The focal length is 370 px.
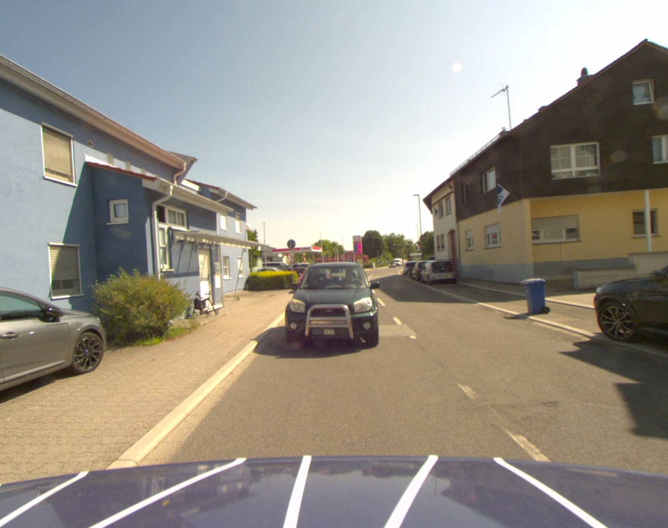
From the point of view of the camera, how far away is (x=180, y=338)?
8.63 meters

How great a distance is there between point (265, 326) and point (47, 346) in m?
6.06

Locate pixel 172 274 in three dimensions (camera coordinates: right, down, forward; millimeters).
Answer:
(-4796, 305, 10626)

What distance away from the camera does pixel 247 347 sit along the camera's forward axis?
7584 mm

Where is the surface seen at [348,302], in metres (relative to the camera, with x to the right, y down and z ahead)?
(0.23, 0.76, 7.25)

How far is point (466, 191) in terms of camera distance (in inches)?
1056

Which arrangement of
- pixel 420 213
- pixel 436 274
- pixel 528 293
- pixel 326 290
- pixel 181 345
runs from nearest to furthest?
1. pixel 181 345
2. pixel 326 290
3. pixel 528 293
4. pixel 436 274
5. pixel 420 213

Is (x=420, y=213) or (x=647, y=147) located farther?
(x=420, y=213)

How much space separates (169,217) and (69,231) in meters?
2.82

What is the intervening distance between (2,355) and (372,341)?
5.58 meters

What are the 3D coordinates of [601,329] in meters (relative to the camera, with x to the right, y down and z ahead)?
(4.75, 1.18, 7.03)

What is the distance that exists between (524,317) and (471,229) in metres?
15.9

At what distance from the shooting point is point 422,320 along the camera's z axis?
35.7ft

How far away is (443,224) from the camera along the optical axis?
3260 centimetres

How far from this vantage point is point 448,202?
31.2 meters

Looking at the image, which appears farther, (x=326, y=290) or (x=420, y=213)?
(x=420, y=213)

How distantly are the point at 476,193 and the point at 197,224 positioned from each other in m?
18.2

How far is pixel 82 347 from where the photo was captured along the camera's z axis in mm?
5248

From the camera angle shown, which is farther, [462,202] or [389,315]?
[462,202]

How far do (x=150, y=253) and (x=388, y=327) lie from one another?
6631 mm

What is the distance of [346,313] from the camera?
6992 millimetres

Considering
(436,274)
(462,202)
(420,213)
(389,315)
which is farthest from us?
(420,213)

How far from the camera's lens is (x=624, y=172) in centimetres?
1822
